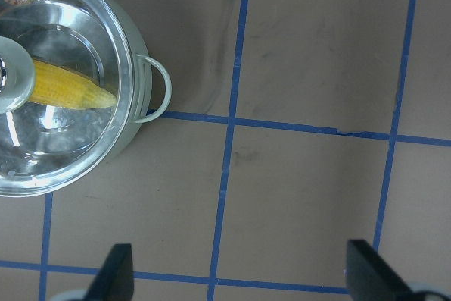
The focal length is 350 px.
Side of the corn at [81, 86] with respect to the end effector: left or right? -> Hmm, left.
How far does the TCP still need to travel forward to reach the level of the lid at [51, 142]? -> 257 millimeters forward.
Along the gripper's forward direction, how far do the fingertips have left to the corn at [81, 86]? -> Estimated 246 millimeters.
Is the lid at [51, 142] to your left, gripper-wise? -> yep
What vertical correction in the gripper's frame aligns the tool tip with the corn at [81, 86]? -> The gripper should go 73 millimeters up.
